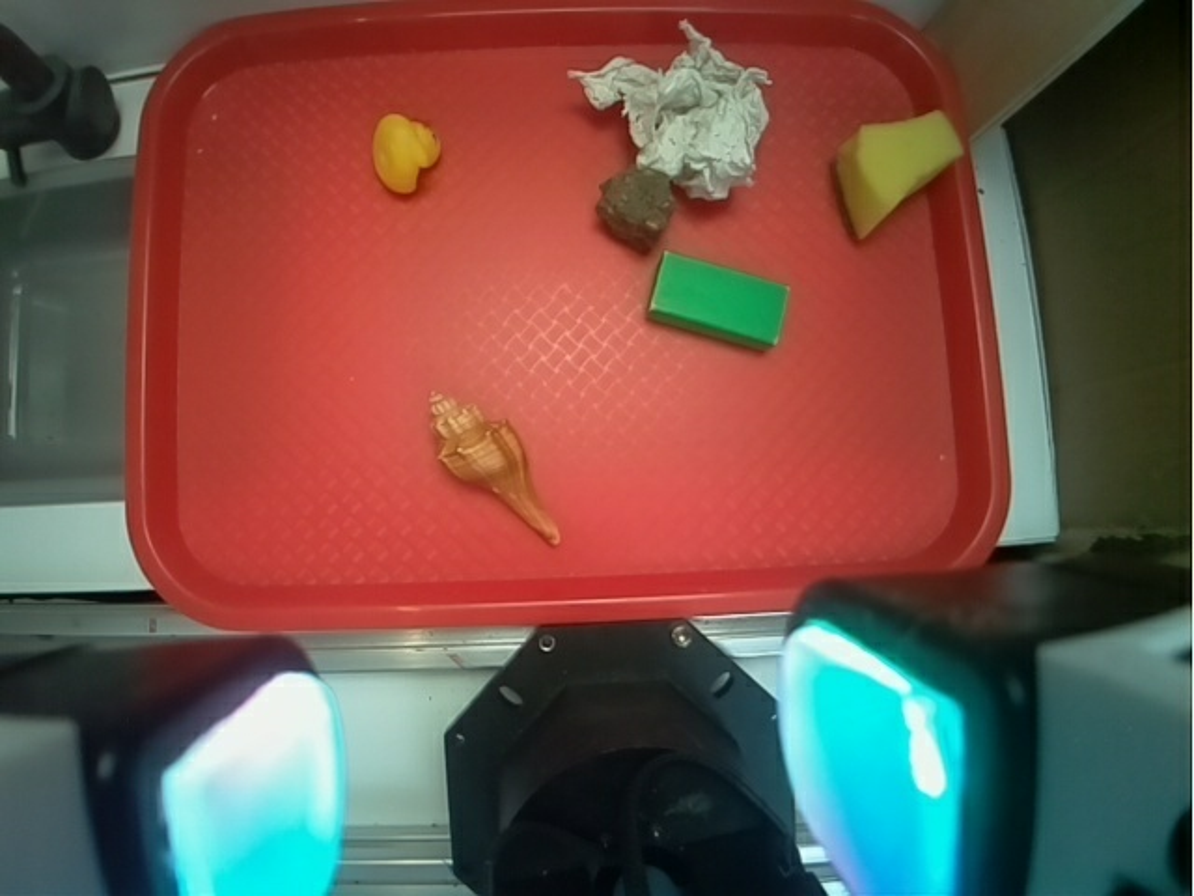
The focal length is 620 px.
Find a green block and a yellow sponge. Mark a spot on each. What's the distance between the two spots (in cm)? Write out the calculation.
Green block: at (717, 301), depth ≈ 28.0 cm
Yellow sponge: at (892, 168), depth ≈ 27.5 cm
Difference in the image plane ≈ 10.4 cm
Depth difference = 28.0 − 27.5 = 0.5 cm
Straight-line distance = √(difference in the image plane² + depth difference²) = √(10.4² + 0.5²) = 10.4 cm
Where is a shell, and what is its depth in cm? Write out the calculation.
Location: (489, 462)
Edge pixels: (483, 486), (517, 437)
Size in pixels = √((517 − 483)² + (486 − 437)²) = 60 px
Physical size ≈ 2.7 cm
Depth = focal length × physical size / size in pixels = 620 × 2.7 / 60 = 27.9 cm
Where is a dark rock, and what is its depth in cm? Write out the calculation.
Location: (638, 206)
Edge pixels: (599, 187), (668, 221)
Size in pixels = √((668 − 599)² + (221 − 187)²) = 77 px
Physical size ≈ 3.5 cm
Depth = focal length × physical size / size in pixels = 620 × 3.5 / 77 = 28.2 cm
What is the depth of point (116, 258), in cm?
28.9
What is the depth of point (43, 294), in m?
0.288
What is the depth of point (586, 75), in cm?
28.2
